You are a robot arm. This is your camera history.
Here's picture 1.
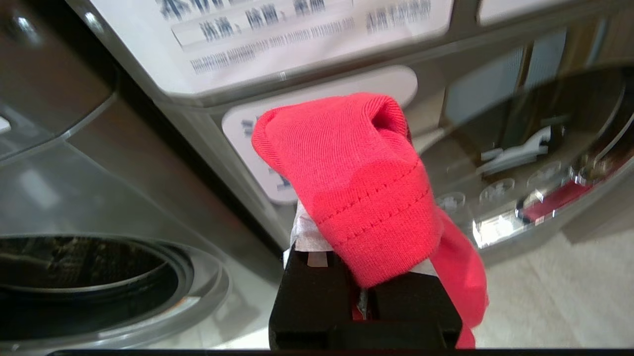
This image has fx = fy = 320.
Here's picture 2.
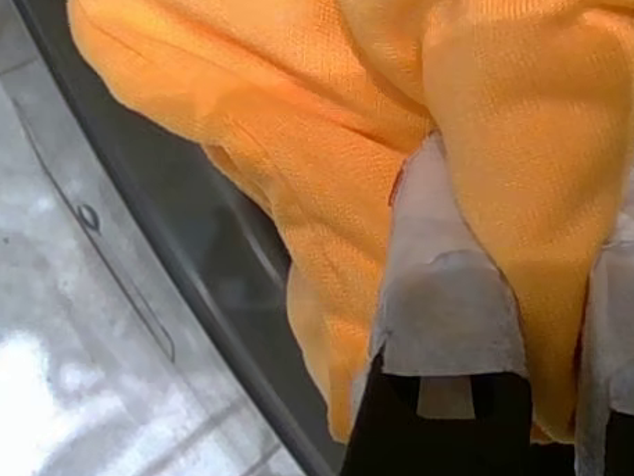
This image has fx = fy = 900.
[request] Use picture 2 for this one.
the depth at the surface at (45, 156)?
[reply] 26.7 in
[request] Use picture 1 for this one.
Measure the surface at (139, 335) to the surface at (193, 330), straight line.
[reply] 4.7 in
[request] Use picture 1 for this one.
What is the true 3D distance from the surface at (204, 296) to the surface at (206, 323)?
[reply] 5.8 in
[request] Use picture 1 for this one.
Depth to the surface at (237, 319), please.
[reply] 30.0 in
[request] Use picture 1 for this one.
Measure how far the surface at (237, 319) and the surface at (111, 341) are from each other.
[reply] 10.8 in
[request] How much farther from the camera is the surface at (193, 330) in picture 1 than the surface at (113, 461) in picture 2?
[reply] 4.7 in
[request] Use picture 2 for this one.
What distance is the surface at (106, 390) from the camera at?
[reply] 25.4 in
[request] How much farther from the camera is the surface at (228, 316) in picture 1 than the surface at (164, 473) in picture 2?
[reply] 4.1 in
